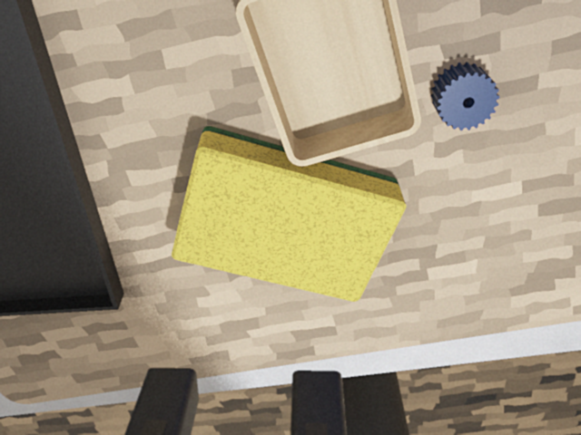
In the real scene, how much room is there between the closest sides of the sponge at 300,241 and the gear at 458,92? 4.3cm
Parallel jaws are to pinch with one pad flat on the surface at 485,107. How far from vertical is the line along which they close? 0°
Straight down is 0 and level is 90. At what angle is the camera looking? 33°
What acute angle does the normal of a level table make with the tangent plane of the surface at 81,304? 1°
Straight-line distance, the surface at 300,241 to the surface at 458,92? 11.1cm
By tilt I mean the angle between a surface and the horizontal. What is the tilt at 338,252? 0°
